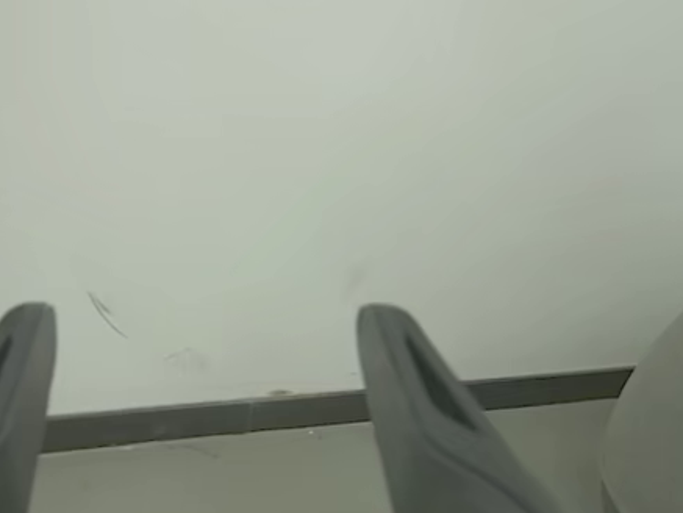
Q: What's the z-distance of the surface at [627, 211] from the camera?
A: 90.2 centimeters
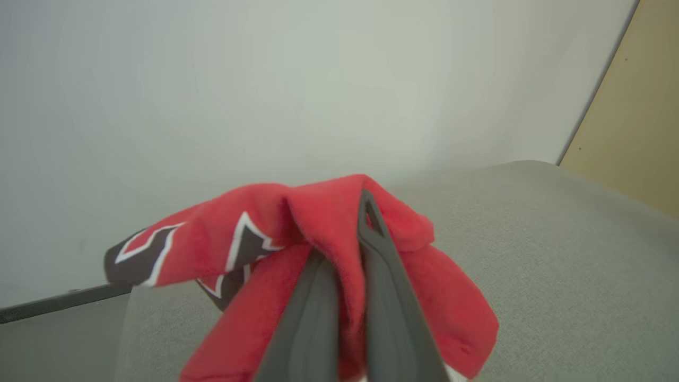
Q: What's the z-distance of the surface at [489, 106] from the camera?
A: 84.3 centimeters
